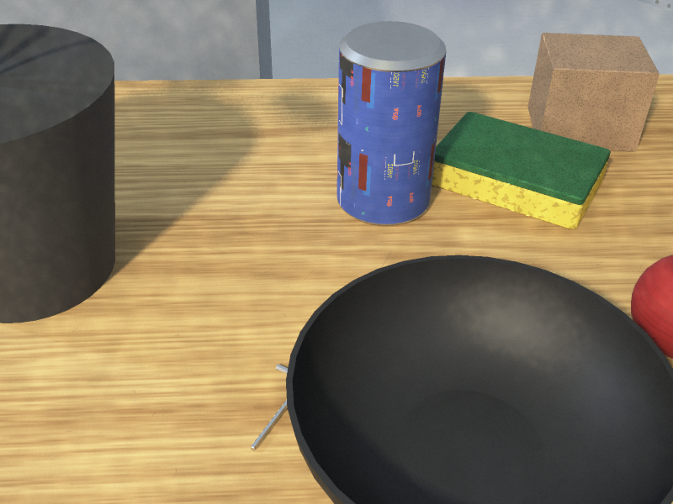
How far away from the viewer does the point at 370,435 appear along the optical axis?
38.4 cm

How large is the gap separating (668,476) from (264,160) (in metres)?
0.368

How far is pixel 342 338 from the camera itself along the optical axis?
0.401 m

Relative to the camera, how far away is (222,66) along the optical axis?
131.5 centimetres

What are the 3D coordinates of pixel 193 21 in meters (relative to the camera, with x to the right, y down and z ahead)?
(-0.236, -0.380, 1.261)

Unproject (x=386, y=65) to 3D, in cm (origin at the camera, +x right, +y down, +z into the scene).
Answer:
(2.9, -10.9, 44.8)

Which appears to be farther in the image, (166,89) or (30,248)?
(166,89)

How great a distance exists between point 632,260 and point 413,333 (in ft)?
0.572

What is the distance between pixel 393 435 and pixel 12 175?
0.227 m

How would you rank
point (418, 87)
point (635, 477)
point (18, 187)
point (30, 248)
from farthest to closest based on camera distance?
point (418, 87), point (30, 248), point (18, 187), point (635, 477)

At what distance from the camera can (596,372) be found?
394 mm

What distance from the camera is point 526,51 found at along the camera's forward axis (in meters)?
2.772

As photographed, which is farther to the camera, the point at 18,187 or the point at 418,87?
the point at 418,87

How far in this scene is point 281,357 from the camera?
0.431 m

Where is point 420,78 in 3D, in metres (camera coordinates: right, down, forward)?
(0.050, -0.103, 0.455)

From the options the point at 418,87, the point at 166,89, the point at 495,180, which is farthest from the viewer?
the point at 166,89

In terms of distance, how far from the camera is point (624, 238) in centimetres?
51.8

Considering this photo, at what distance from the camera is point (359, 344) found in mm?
407

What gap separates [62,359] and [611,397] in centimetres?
29.4

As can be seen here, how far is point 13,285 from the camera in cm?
42.5

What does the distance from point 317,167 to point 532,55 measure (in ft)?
7.789

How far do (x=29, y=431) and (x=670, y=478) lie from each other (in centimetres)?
30.5
